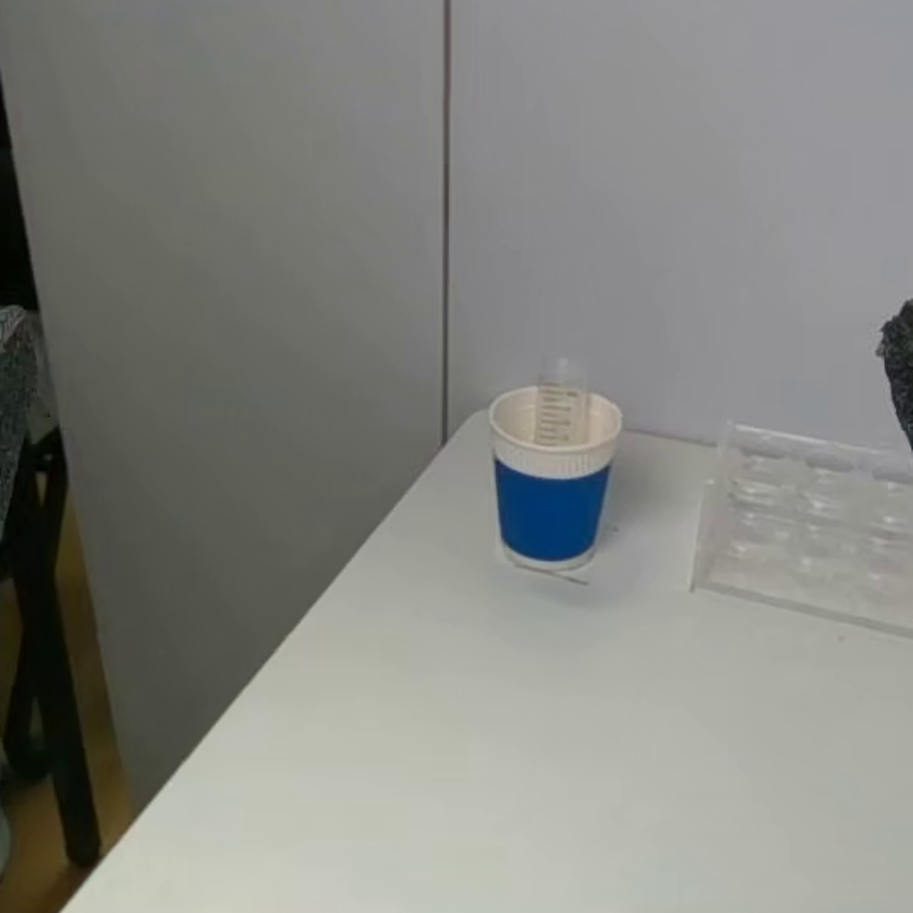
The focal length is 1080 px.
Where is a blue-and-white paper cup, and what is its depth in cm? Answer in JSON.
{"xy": [551, 474], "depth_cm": 61.5}
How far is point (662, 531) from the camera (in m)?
0.694
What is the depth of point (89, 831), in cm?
145.3
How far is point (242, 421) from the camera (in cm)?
101.7
